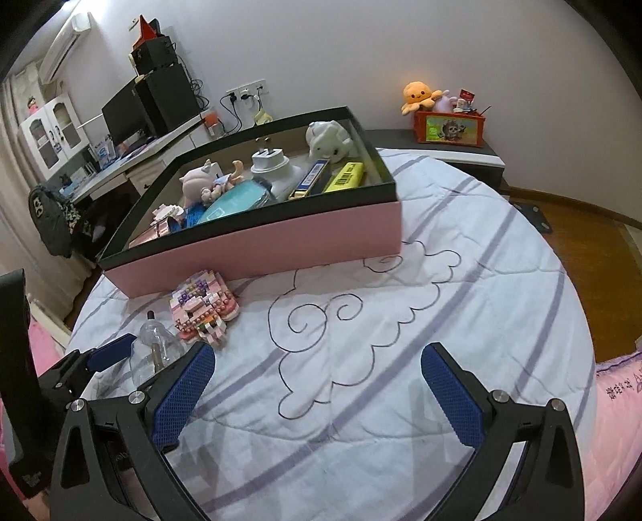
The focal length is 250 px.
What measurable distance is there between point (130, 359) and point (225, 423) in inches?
4.59

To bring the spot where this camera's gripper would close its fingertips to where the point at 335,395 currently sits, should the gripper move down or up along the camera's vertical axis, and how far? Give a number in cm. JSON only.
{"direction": "down", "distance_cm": 3.0}

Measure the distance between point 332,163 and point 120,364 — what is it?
1.047ft

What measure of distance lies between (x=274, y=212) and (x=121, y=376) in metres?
0.196

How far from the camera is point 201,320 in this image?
15.9 centimetres

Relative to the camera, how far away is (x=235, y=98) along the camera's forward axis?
107.6 cm

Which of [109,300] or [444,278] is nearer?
[444,278]

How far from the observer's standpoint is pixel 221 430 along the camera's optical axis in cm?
12.2

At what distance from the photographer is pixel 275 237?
0.165 metres

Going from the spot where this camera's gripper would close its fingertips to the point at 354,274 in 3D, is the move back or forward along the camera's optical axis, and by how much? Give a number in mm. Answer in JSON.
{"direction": "forward", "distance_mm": 46}

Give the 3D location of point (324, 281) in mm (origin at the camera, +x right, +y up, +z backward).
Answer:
(6, -4, -178)

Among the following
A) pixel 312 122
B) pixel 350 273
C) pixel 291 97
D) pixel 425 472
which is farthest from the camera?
pixel 291 97

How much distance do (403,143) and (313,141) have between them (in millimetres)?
920

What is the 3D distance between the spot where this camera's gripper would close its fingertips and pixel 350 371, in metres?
0.026

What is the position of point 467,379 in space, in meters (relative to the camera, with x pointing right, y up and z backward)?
(0.056, -0.039, -0.073)

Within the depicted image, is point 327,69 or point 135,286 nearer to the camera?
point 135,286

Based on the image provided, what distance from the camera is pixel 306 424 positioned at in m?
0.118

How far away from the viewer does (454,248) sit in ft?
0.548

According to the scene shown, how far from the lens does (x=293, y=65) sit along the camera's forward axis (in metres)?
0.910

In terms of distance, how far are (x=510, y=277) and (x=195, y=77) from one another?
5.397ft

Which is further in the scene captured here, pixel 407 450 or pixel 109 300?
pixel 109 300

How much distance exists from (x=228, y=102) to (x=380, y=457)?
156.9 centimetres

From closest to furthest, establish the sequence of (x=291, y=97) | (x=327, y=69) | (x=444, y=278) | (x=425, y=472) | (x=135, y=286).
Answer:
(x=425, y=472)
(x=444, y=278)
(x=135, y=286)
(x=327, y=69)
(x=291, y=97)

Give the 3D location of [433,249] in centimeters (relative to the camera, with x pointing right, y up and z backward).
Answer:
(8.8, 1.9, -17.1)

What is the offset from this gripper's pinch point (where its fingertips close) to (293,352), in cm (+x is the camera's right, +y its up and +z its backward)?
(-1.5, -1.1, -1.9)

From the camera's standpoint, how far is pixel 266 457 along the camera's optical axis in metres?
0.108

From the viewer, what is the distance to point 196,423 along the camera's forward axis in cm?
12.6
